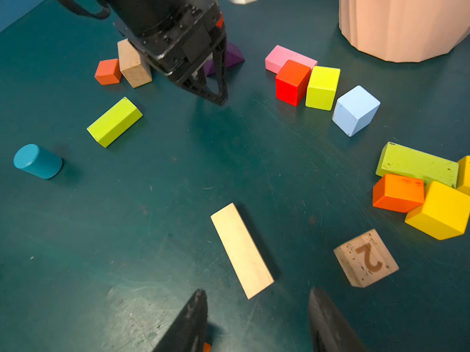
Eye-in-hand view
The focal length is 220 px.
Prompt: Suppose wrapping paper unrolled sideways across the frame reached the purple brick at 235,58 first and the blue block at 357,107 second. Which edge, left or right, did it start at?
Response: left

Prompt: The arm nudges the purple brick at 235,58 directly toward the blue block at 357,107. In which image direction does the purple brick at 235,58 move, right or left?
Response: right

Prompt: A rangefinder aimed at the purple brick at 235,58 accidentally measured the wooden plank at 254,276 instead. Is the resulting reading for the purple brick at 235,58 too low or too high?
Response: too low

